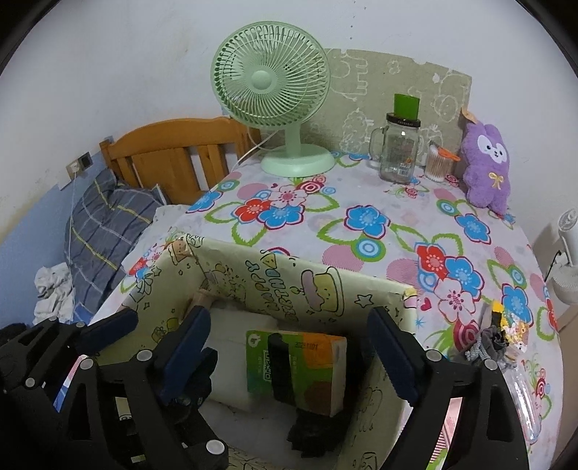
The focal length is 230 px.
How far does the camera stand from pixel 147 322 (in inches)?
5.75

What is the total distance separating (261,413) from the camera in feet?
0.475

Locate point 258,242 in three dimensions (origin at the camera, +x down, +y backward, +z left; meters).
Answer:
(0.011, -0.318, 0.043)

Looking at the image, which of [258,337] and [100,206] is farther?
[100,206]

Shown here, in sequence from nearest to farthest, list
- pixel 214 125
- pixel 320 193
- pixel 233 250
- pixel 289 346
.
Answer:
pixel 289 346, pixel 233 250, pixel 320 193, pixel 214 125

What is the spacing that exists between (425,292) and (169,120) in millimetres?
859

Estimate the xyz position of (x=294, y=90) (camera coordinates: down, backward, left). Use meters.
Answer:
(-0.238, -0.314, -0.010)

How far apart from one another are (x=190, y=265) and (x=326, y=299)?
0.405 feet

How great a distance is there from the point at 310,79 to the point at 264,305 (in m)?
0.339

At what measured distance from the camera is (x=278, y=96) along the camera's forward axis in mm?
324

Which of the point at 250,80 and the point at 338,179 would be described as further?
the point at 338,179

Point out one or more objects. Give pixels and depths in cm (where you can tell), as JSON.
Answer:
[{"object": "green desk fan", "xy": [272, 93], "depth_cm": 31.9}, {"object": "purple plush rabbit", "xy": [488, 166]}, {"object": "glass mug jar", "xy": [399, 152]}, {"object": "white folded cloth", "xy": [231, 348], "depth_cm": 16.6}, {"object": "cotton swab tub", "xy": [438, 164], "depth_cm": 41.2}, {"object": "yellow cartoon-print box", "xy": [290, 275], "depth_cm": 15.9}]

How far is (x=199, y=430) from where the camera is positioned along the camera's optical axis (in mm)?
57

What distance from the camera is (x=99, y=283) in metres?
0.573

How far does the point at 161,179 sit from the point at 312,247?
827 millimetres

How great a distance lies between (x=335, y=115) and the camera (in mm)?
512

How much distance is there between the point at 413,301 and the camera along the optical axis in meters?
0.122

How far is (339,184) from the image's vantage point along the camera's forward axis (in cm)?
42.8
